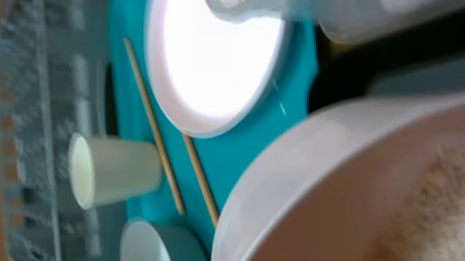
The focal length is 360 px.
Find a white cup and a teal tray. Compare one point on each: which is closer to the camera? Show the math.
White cup: pixel (114, 164), depth ≈ 36.5 cm
Teal tray: pixel (229, 150), depth ≈ 31.2 cm
Depths: 31.2 < 36.5
Answer: teal tray
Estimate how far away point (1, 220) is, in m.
0.99
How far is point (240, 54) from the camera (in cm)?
29.0
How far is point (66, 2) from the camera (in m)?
0.44
